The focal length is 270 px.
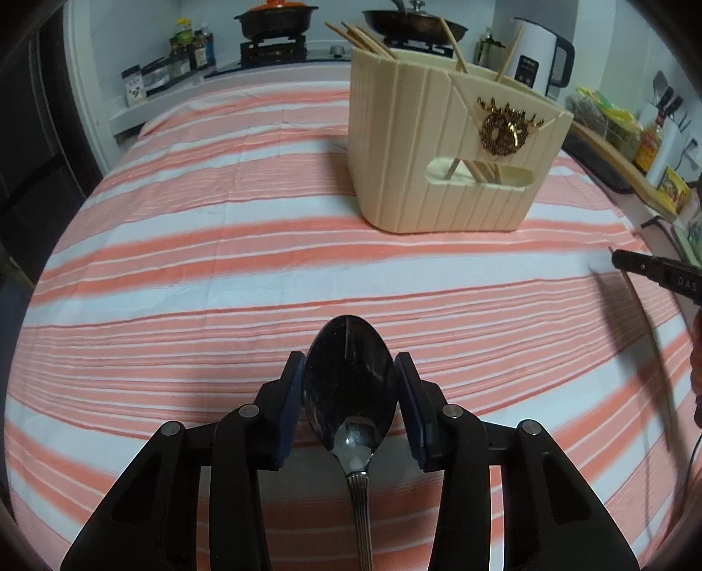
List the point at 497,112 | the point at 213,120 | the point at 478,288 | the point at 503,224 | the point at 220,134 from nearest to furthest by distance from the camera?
the point at 497,112
the point at 478,288
the point at 503,224
the point at 220,134
the point at 213,120

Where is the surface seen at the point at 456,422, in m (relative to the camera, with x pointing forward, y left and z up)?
(0.068, -0.031, -0.038)

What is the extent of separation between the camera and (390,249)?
0.617 feet

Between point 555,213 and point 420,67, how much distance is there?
24.7 centimetres

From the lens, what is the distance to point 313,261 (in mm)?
179

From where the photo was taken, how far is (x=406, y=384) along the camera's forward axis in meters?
0.091

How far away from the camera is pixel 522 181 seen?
0.165 metres

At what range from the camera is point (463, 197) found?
173mm

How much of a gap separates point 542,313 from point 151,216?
345mm

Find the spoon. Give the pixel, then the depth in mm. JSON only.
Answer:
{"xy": [349, 395], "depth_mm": 89}

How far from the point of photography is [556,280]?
181mm

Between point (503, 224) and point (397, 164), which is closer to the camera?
point (397, 164)

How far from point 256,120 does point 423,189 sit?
12.30 inches

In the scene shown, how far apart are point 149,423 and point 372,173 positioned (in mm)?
211

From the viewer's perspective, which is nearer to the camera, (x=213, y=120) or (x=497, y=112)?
(x=497, y=112)

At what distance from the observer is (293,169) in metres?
0.245

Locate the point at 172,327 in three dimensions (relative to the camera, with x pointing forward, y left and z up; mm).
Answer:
(145, 112, -24)

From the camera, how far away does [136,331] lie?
0.462 feet
